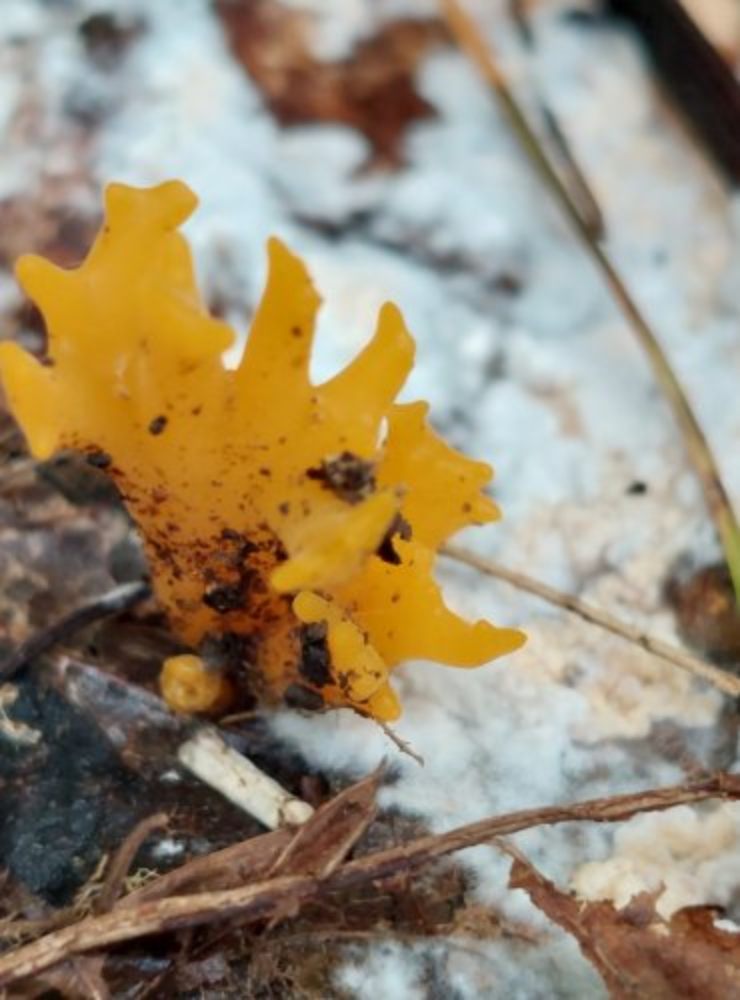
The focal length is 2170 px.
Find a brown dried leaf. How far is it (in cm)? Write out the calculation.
Pixel: (277, 851)
Opposite edges: (119, 905), (375, 811)
Span in the image = sqrt((375 - 119)^2 + (905 - 811)^2) = 273 px
Actual span ≈ 1.9 cm
Distance = focal length * actual span / span in the image = 2170 * 1.9 / 273 = 15.1 cm
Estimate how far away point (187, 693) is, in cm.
16.1
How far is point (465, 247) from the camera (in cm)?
19.6
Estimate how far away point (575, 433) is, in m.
0.185
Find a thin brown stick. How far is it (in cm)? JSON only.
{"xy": [127, 861], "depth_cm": 15.0}
